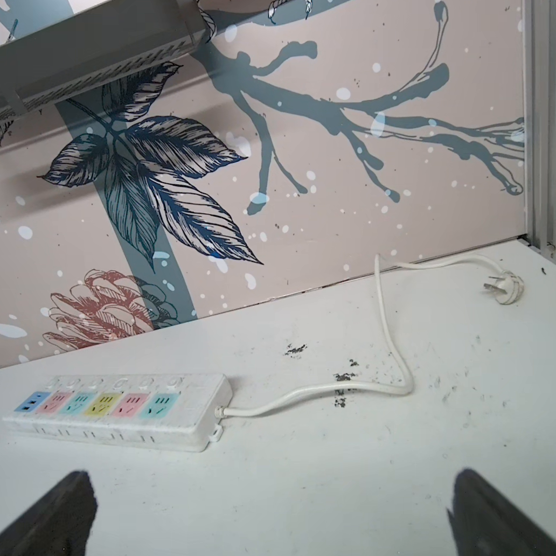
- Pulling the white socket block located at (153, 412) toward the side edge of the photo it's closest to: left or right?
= left
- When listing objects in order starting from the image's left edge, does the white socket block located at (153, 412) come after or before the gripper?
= before
